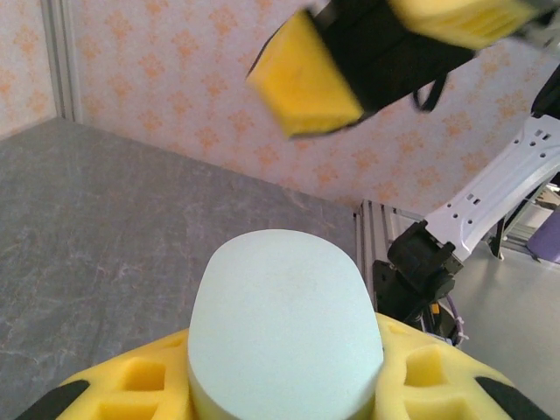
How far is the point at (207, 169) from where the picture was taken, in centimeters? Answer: 74 cm
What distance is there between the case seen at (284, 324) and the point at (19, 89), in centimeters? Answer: 84 cm
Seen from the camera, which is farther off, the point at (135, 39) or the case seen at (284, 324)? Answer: the point at (135, 39)
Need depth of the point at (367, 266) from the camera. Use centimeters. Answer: 61 cm
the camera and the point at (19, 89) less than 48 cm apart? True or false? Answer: false
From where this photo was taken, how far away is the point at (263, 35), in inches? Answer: 26 in
